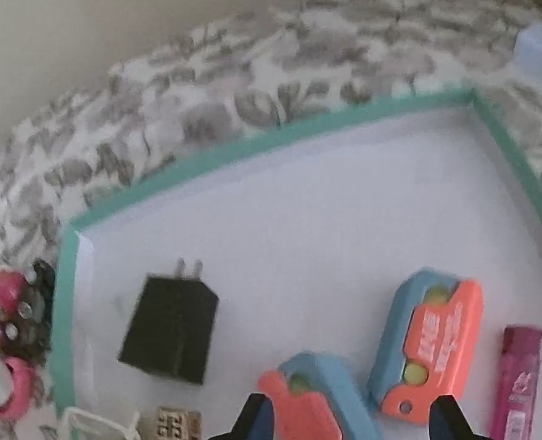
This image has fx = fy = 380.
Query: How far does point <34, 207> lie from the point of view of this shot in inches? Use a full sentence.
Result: In this image, the depth of point <34, 207> is roughly 12.9 inches.
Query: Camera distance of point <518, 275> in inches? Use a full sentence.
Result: The camera sees point <518, 275> at a depth of 6.4 inches.
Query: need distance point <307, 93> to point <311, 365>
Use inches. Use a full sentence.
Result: Going straight from point <307, 93> to point <311, 365> covers 7.7 inches.
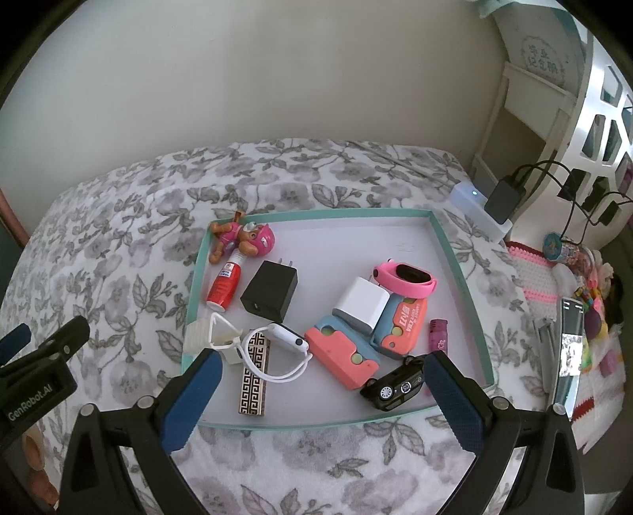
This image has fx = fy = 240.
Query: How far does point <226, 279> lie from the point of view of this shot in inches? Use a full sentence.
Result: In this image, the depth of point <226, 279> is roughly 9.5 inches.
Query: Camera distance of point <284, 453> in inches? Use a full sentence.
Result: The camera sees point <284, 453> at a depth of 6.8 inches.
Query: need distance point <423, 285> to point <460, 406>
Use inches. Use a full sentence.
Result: Going straight from point <423, 285> to point <460, 406> covers 6.6 inches.
